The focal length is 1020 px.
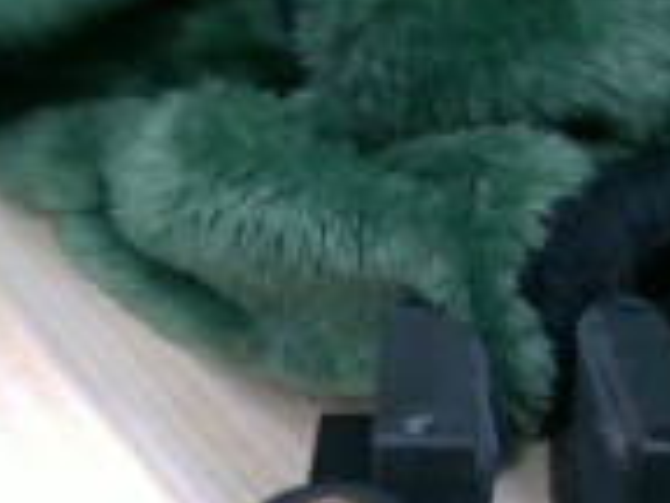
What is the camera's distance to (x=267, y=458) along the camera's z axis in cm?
14.0

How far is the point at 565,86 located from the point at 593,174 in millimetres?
14

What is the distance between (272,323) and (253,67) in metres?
0.05

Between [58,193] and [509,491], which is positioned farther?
[58,193]

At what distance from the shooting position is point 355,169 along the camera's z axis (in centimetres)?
10.8

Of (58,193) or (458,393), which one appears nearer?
(458,393)

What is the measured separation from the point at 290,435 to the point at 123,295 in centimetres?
3.0

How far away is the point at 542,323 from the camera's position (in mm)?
92

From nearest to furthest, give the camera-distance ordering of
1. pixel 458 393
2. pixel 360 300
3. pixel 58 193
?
1. pixel 458 393
2. pixel 360 300
3. pixel 58 193

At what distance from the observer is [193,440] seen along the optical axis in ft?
0.47

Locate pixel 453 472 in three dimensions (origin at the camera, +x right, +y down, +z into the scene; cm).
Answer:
(0.9, 1.6, 7.1)

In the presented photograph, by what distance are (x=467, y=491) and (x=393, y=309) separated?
0.090 ft

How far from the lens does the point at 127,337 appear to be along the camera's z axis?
6.05 inches

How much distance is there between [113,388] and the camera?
14.9 centimetres

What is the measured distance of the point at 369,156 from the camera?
11.4cm

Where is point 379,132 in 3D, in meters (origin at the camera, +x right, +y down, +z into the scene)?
(0.005, -0.014, 0.118)

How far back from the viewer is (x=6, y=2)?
0.11 m

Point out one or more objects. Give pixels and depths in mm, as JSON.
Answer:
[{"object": "black cuff", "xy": [649, 239], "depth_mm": 103}]
